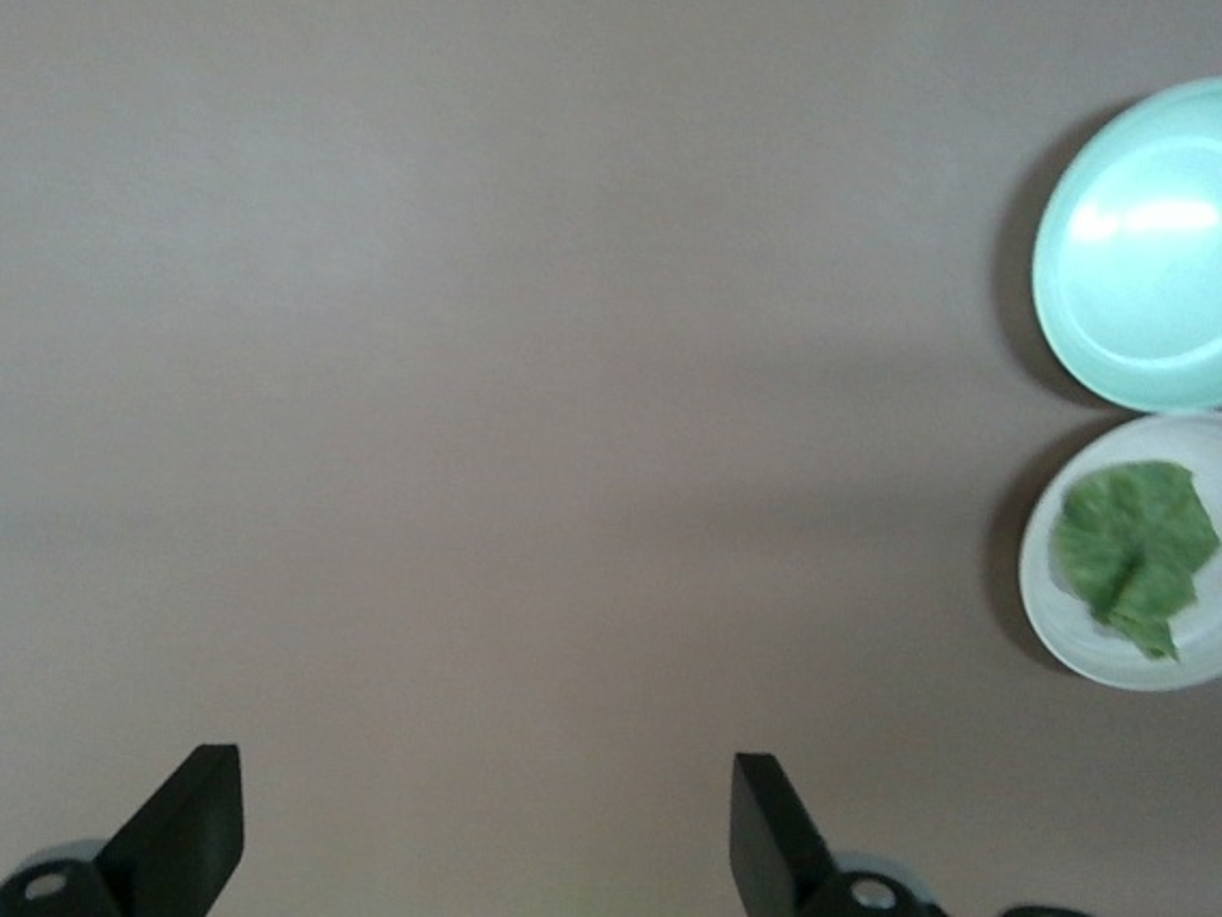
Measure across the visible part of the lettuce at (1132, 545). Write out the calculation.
Actual size ≈ 11.9 cm
Edges: (1103, 625), (1163, 461)
Apparent size = √((1163 - 1103)² + (625 - 461)²) = 175 px
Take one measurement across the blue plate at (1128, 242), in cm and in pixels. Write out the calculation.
Actual size ≈ 18.2 cm
Edges: (1127, 110), (1127, 407)
Apparent size = 407 - 110 = 297 px
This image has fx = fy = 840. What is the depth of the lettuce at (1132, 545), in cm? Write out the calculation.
Distance = focal length · actual size / apparent size = 840 · 11.9 / 175 = 57.1 cm
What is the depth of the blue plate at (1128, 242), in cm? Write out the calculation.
Distance = focal length · actual size / apparent size = 840 · 18.2 / 297 = 51.5 cm
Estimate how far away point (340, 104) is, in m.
0.525
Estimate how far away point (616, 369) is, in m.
0.560
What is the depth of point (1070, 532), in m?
0.569
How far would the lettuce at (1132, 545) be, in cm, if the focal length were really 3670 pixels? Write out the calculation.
Distance = focal length · actual size / apparent size = 3670 · 11.9 / 175 = 249.6 cm
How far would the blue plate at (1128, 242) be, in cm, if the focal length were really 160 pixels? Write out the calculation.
Distance = focal length · actual size / apparent size = 160 · 18.2 / 297 = 9.8 cm
